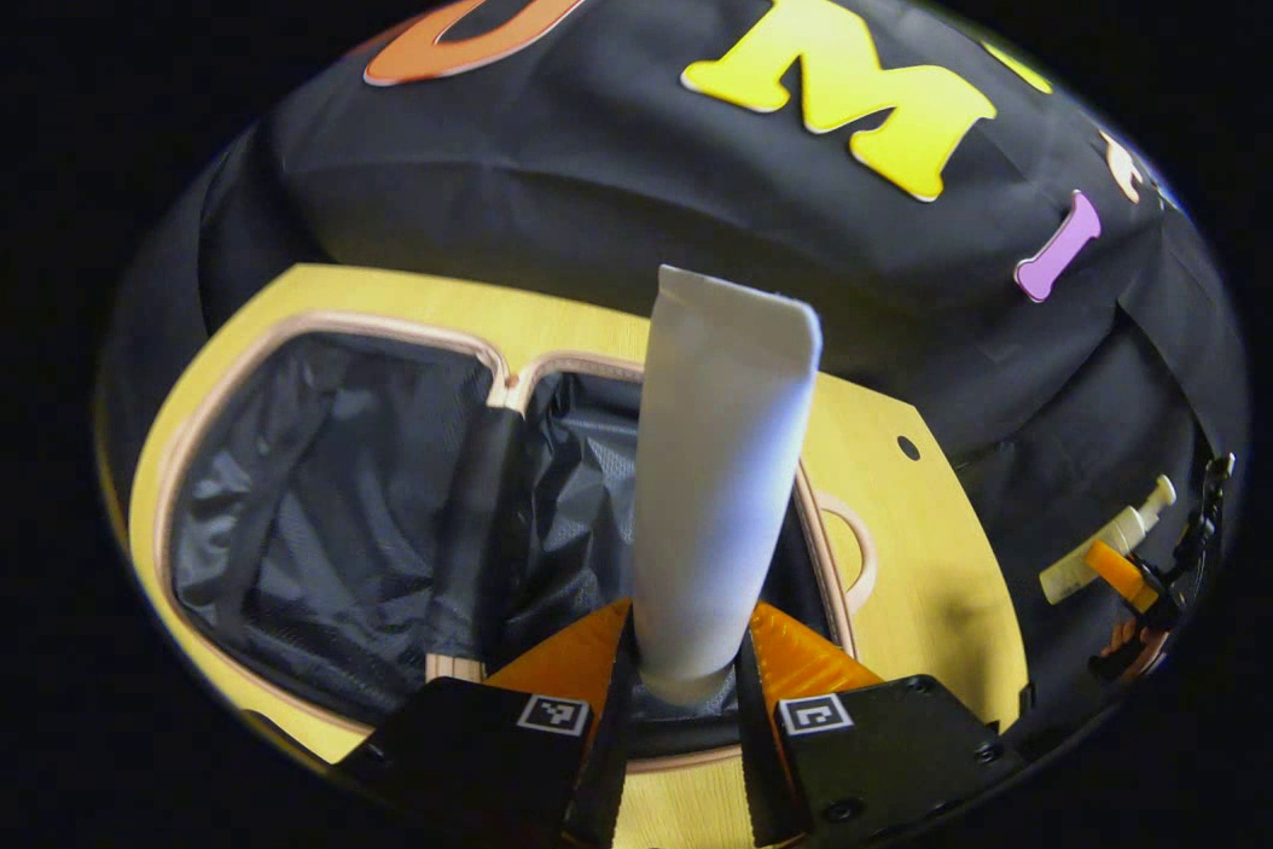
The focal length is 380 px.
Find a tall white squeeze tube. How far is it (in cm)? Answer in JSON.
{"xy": [734, 346], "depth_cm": 6.2}
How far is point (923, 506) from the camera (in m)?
0.449
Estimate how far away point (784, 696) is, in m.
0.075
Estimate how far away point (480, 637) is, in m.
0.132
